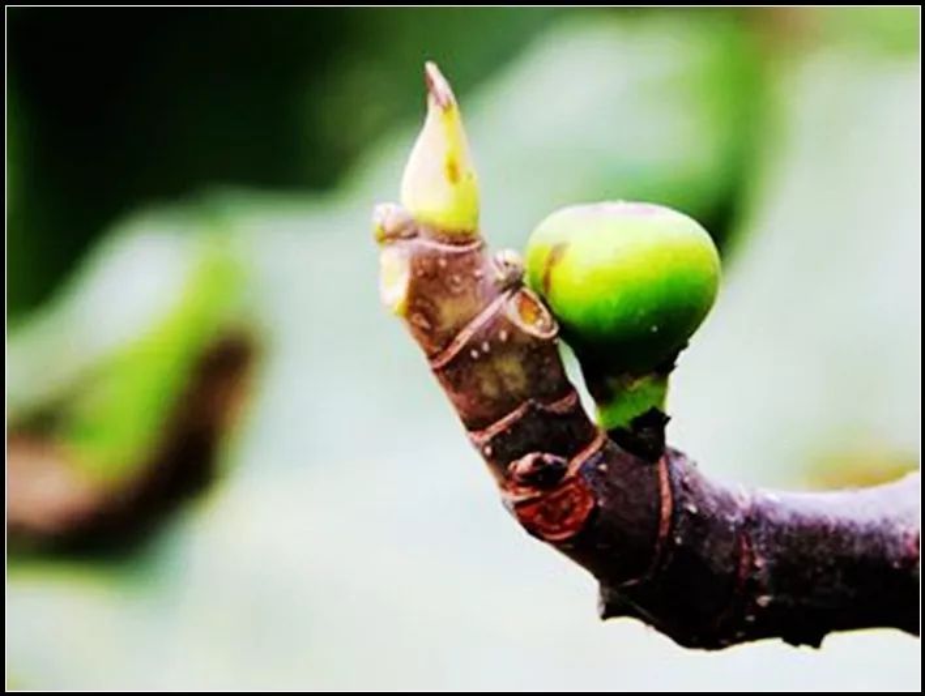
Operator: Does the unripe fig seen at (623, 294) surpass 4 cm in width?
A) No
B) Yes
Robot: A)
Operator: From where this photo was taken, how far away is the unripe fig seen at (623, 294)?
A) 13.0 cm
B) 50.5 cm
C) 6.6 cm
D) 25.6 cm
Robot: D)
